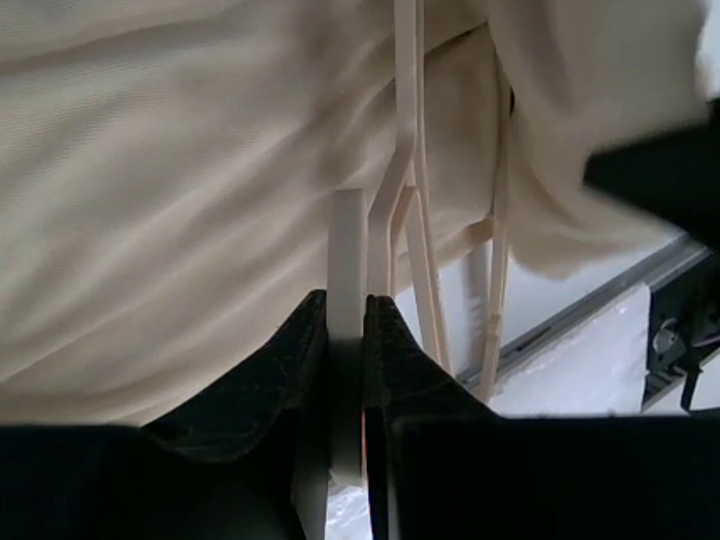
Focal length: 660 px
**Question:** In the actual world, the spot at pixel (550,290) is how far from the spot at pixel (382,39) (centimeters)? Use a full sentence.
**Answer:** The real-world distance between the spot at pixel (550,290) and the spot at pixel (382,39) is approximately 20.4 cm.

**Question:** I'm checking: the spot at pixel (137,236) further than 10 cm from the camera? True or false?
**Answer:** True

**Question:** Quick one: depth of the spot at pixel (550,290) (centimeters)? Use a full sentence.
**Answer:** The estimated depth of the spot at pixel (550,290) from the camera is 40.3 cm.

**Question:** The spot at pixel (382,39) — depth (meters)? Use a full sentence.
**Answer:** The spot at pixel (382,39) is at a depth of 0.267 m.

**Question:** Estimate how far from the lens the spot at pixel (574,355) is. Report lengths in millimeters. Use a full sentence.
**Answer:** The spot at pixel (574,355) appears at a camera distance of 440 mm.

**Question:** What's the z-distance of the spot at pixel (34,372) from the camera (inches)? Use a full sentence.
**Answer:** The z-distance from the camera to the spot at pixel (34,372) is 9.4 in.

